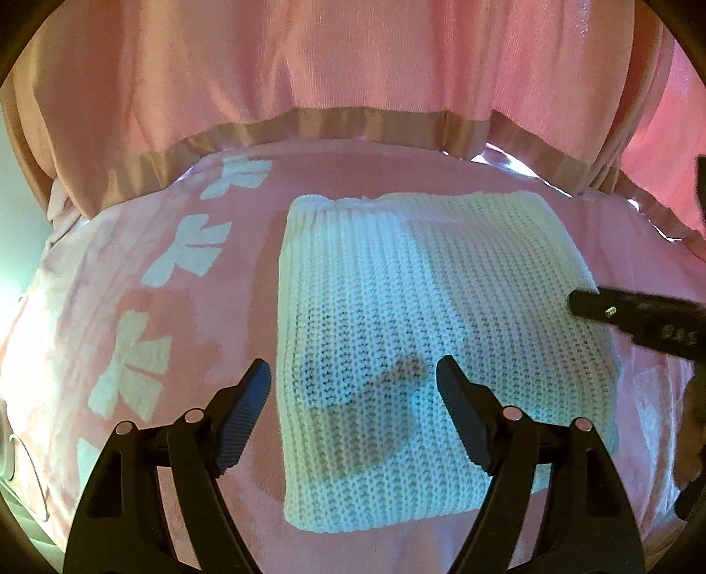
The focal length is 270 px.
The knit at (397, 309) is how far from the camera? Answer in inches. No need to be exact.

Approximately 6 inches.

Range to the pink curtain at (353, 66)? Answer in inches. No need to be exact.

Approximately 11 inches.

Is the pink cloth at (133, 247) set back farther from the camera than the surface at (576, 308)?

Yes.

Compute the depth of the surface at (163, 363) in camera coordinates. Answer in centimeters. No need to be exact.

Approximately 17 centimeters.

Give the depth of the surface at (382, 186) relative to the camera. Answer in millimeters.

Approximately 329 millimeters.

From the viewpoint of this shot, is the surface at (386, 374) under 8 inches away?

Yes.

